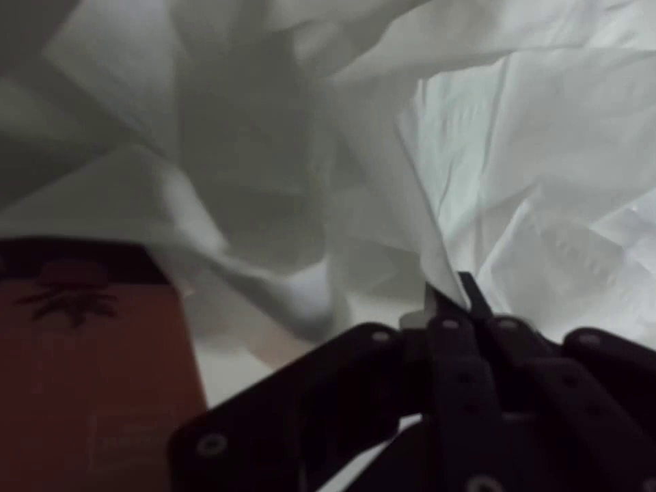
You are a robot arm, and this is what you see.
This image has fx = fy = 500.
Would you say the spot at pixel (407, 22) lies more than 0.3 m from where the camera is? No
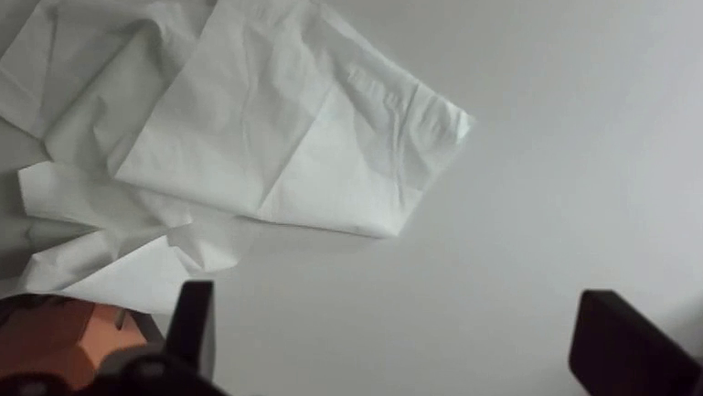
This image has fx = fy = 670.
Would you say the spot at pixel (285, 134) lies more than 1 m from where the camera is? No
